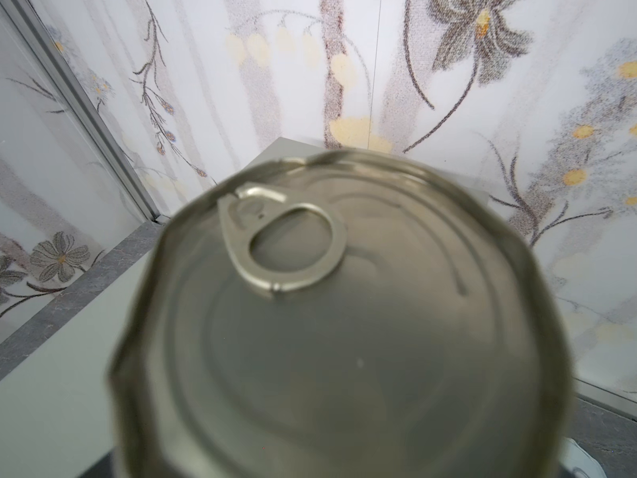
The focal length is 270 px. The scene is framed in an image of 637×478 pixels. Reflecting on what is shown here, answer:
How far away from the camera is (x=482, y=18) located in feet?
0.761

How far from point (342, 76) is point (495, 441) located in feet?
1.128

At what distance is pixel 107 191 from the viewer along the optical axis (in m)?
0.671

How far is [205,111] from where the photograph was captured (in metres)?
0.454

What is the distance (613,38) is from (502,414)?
0.936ft

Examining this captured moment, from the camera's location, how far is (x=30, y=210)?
0.557m

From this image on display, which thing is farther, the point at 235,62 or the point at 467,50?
the point at 235,62

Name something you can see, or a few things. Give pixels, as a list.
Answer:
- pull-tab lid (343, 315)

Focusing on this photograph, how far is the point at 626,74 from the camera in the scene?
0.215 m

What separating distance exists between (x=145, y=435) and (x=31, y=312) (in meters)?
0.797

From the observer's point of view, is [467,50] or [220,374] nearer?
[220,374]

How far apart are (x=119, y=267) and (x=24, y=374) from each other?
58.1 centimetres

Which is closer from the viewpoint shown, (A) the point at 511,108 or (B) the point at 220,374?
(B) the point at 220,374

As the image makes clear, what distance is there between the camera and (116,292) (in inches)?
7.00

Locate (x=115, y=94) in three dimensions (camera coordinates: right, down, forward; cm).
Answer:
(-38.8, -25.9, 52.0)

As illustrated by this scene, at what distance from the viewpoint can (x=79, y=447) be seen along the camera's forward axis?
0.128 meters

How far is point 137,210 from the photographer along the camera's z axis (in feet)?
2.451

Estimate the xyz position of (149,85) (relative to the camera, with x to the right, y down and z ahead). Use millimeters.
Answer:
(-292, -250, 468)
